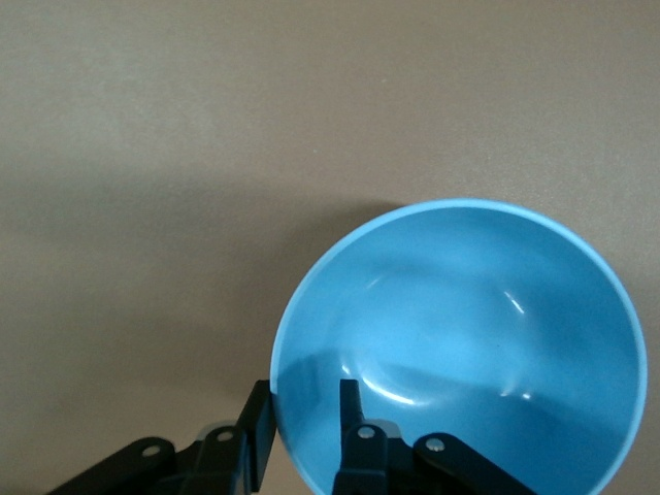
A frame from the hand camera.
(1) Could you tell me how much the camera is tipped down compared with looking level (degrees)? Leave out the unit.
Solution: 83
